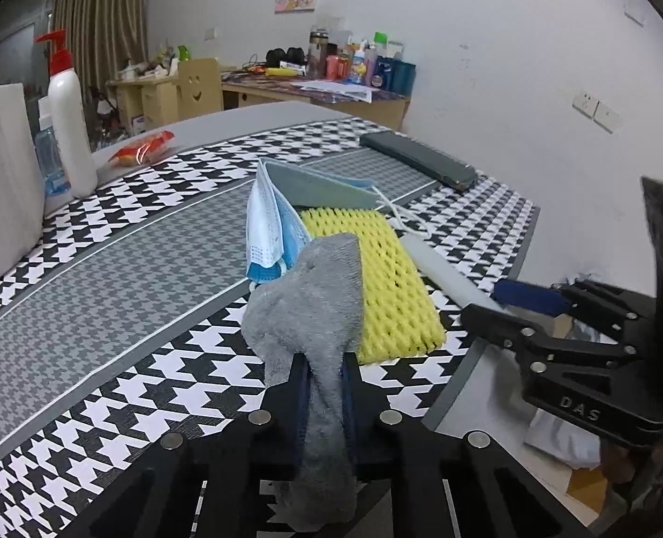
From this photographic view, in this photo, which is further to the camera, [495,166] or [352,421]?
[495,166]

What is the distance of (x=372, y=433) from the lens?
0.072 m

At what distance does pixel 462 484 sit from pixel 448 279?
143 millimetres

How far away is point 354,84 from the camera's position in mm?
916

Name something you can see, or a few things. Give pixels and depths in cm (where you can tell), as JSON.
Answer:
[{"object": "blue face mask", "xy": [270, 224], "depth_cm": 16.3}, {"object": "yellow foam net sleeve", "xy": [382, 280]}, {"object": "grey fluffy cloth", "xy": [310, 298], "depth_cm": 11.9}]

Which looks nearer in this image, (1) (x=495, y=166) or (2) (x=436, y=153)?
(2) (x=436, y=153)

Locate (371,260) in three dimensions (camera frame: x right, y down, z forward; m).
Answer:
(0.024, -0.005, 0.174)

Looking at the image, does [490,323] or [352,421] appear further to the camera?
[490,323]

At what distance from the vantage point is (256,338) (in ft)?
0.418

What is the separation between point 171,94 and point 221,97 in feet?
2.595

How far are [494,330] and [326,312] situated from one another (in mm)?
95

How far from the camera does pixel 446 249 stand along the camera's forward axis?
0.221 m

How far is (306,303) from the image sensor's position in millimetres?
119

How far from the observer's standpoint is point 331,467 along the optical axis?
0.292 ft

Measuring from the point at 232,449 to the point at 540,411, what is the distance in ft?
0.540

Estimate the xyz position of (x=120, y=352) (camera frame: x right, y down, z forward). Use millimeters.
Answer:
(-112, 43, 118)

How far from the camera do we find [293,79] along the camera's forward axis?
87.7cm

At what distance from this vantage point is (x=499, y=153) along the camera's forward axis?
34.46 inches
